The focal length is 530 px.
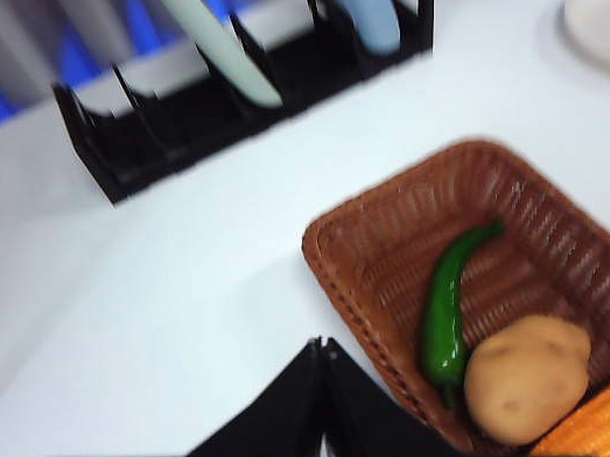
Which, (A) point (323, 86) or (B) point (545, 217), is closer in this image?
(B) point (545, 217)

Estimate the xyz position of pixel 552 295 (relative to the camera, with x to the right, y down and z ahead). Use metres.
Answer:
(0.192, 0.052, 0.405)

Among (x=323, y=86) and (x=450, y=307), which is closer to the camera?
(x=450, y=307)

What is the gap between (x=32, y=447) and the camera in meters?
0.418

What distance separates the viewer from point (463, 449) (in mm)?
320

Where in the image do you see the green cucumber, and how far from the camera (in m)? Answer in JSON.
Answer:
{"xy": [444, 311], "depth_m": 0.381}

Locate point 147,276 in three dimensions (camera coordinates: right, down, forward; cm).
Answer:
(-14.7, 4.6, 50.1)

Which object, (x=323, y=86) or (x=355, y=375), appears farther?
(x=323, y=86)

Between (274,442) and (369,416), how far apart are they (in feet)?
0.056

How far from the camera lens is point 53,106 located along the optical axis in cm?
68.9

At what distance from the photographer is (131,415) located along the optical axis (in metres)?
0.420

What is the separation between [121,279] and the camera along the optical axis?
1.653 ft

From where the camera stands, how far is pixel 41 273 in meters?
0.526

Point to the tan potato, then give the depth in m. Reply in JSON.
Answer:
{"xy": [526, 377], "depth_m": 0.310}

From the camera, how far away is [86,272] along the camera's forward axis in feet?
1.696

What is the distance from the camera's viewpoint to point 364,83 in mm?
612

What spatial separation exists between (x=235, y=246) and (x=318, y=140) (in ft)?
0.504

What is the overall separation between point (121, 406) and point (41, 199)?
10.88 inches

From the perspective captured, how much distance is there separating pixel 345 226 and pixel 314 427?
0.327 metres
